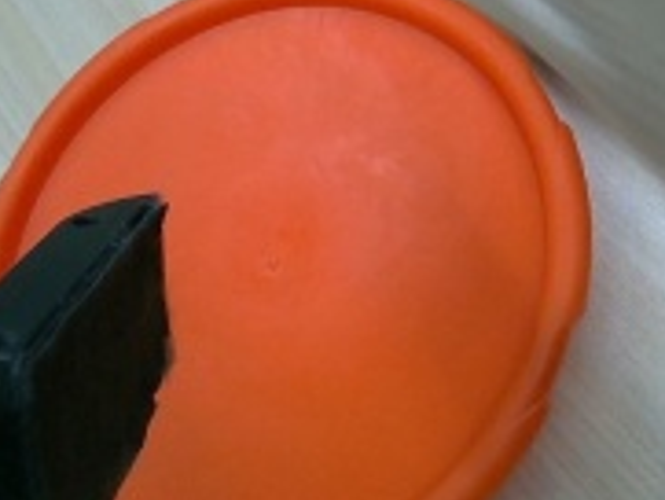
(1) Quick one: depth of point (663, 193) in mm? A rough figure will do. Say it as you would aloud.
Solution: one hundred seventy-one millimetres
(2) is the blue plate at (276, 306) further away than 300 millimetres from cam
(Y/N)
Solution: not in view
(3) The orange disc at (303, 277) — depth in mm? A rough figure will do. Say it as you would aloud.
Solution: one hundred eighty-eight millimetres
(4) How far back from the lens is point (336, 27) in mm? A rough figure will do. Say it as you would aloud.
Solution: one hundred ninety-six millimetres
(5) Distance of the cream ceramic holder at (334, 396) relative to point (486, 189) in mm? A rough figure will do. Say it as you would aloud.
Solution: cream ceramic holder not visible
